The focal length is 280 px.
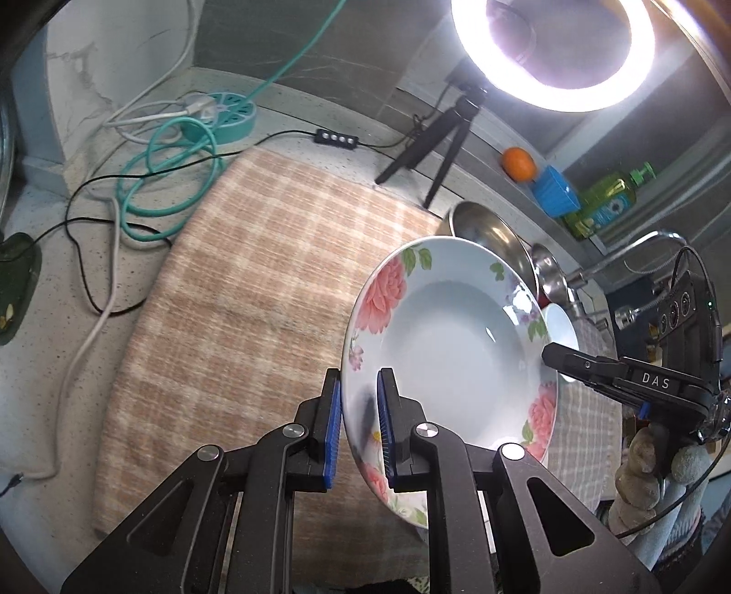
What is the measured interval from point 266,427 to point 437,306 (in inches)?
5.93

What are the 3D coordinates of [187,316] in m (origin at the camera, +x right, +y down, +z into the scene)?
(-0.138, 0.010, 0.193)

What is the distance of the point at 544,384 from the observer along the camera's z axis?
177mm

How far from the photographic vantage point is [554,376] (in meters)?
0.175

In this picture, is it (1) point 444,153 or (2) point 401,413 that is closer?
(2) point 401,413

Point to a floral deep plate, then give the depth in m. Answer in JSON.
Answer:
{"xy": [452, 347], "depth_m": 0.174}

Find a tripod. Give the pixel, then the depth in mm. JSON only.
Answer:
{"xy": [432, 135], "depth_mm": 320}

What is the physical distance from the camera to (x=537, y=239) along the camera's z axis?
0.527 m

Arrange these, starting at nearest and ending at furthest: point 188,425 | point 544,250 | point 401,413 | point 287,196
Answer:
point 401,413 < point 188,425 < point 287,196 < point 544,250

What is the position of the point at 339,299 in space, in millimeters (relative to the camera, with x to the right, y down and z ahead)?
(-19, -4, 253)

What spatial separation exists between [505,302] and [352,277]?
0.143 metres

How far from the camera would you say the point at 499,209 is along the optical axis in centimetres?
48.8

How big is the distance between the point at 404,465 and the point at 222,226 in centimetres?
24.3

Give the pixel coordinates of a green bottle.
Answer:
[602, 205]

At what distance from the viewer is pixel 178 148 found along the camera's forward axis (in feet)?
0.906

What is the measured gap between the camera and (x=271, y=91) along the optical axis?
1.130ft

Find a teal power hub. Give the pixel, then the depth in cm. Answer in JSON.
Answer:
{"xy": [224, 114], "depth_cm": 29.4}

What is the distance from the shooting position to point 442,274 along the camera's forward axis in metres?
0.171

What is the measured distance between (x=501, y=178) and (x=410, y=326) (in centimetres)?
43.9

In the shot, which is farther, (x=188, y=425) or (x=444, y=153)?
(x=444, y=153)

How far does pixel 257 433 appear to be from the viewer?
0.185 meters
